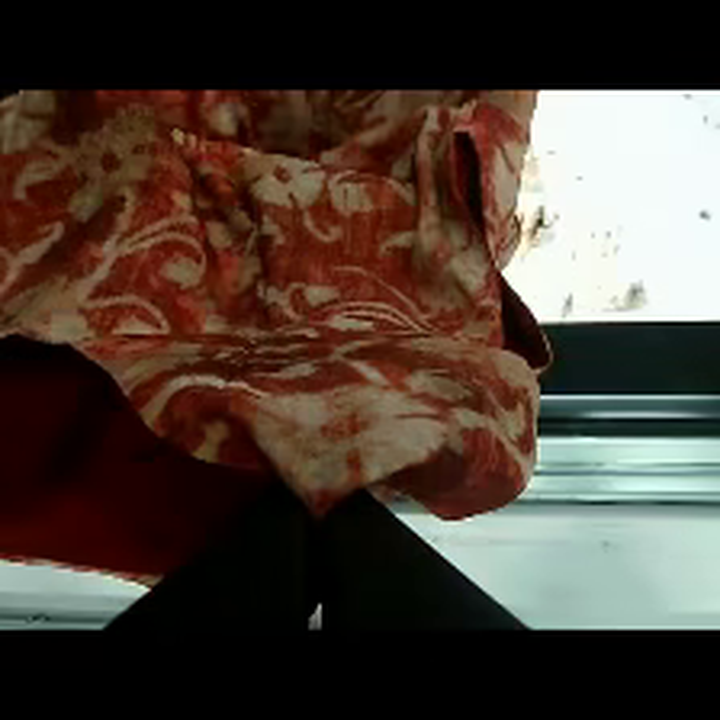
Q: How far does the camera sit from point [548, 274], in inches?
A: Around 15 inches.
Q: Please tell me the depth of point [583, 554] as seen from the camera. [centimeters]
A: The camera is 43 centimeters from point [583, 554].
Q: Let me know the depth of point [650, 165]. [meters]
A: Roughly 0.37 meters.
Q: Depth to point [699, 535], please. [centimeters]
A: Its depth is about 42 centimeters.
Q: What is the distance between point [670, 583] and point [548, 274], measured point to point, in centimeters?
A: Looks like 19 centimeters.
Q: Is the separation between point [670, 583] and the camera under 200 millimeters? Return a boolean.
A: false
